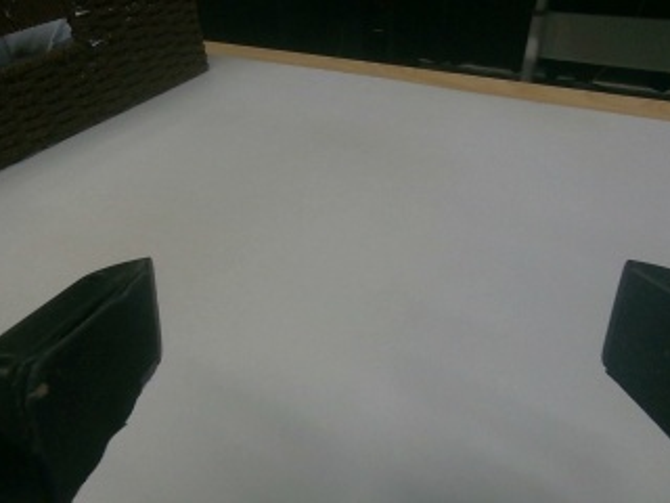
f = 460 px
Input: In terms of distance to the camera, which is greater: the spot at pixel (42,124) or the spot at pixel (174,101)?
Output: The spot at pixel (174,101) is the more distant one.
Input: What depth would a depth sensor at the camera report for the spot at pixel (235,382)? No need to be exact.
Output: 21 cm.
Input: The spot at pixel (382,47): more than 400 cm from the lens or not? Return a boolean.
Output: False
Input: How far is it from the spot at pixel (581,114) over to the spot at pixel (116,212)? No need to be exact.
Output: Estimated: 38 cm.
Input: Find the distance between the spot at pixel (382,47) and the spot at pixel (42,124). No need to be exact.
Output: About 155 cm, straight-line.
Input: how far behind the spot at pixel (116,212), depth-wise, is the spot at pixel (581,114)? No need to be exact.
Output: I'd say 7 cm.
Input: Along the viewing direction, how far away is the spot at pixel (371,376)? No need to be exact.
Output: It's 20 cm away.
